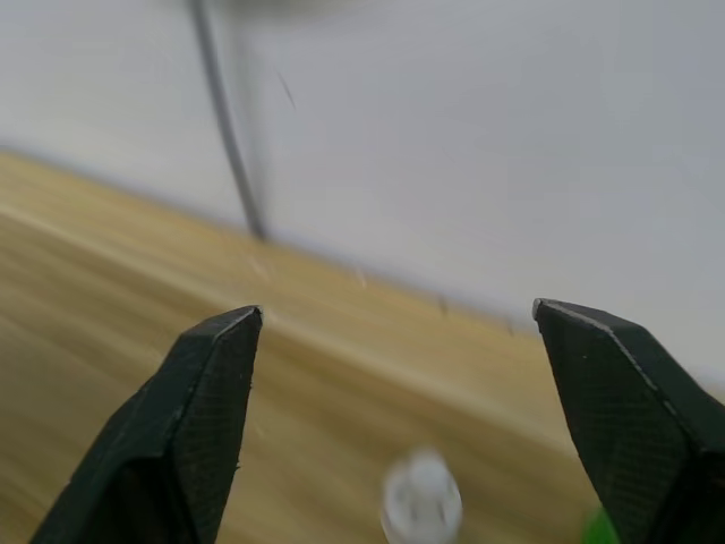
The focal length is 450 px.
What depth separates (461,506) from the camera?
0.500 feet

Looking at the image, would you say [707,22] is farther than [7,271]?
No

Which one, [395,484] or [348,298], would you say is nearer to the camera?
[395,484]

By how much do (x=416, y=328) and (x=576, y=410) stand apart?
130mm

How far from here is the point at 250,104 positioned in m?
0.228

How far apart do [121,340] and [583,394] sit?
20.1cm

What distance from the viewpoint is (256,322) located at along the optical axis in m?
0.101

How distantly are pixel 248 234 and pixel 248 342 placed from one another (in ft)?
0.597

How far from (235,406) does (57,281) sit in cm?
21.5

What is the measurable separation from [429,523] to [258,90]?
203 mm

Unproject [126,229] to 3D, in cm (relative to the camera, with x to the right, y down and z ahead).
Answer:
(-14.8, -2.4, 27.2)

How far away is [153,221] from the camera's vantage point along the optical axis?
0.277 meters

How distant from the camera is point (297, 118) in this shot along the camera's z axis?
22.1cm

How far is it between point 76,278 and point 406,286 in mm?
181

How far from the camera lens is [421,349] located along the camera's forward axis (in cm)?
20.5

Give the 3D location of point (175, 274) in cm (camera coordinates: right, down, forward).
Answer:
(-10.4, 0.3, 24.2)

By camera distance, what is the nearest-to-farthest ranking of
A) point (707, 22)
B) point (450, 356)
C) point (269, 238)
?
point (707, 22) < point (450, 356) < point (269, 238)

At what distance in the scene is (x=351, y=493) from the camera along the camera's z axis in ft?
0.512

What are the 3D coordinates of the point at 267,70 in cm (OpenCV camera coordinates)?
(-4.6, -9.4, 20.9)

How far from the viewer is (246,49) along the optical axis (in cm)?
20.6

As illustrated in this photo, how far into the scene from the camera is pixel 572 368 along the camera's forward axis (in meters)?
0.088

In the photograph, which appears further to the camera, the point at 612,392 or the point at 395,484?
the point at 395,484

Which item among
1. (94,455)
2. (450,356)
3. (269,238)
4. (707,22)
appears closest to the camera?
(94,455)
